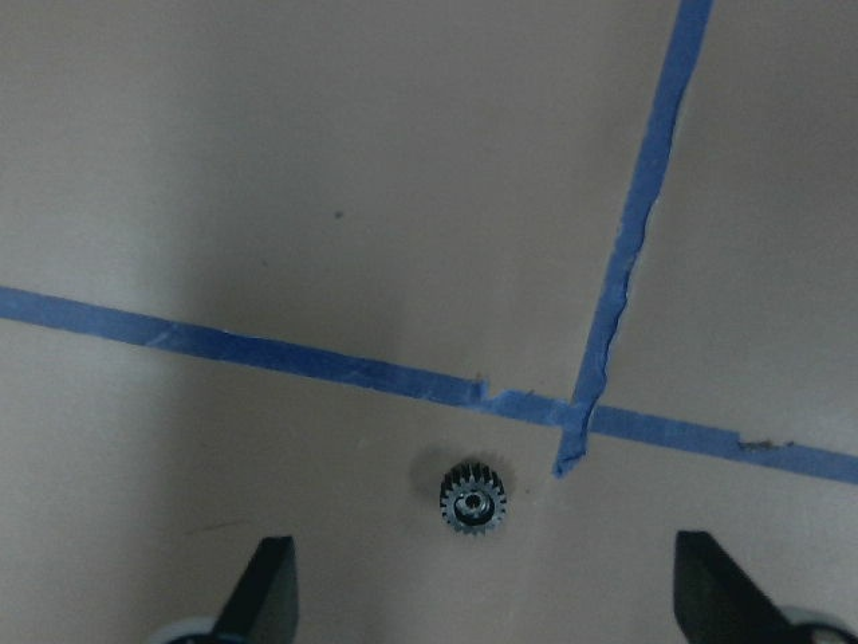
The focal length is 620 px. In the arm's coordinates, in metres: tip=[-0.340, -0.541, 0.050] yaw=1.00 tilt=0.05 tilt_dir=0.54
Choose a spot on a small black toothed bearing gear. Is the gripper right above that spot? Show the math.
Small black toothed bearing gear: pixel (472, 489)
Spot straight below the gripper: (466, 485)
Offset right in the picture ≈ 0.001 m
Offset up in the picture ≈ -0.002 m
Picture right, in the arm's axes = (cos(yaw), sin(yaw)) = (cos(1.00), sin(1.00)) = (0.540, 0.841)
Picture up, in the arm's axes = (-sin(yaw), cos(yaw)) = (-0.841, 0.540)
Move = offset right · picture right + offset up · picture up = 0.001 · (0.540, 0.841) + (-0.002) · (-0.841, 0.540) = (0.002, 0.000) m
New position = tip + move = (-0.340, -0.541) + (0.002, 0.000) = (-0.338, -0.541) m
Distance to move = √(0.002² + 0.000²) = 0.002 m
Lined up (within 0.02 m)? 0.002 < 0.02, so yes
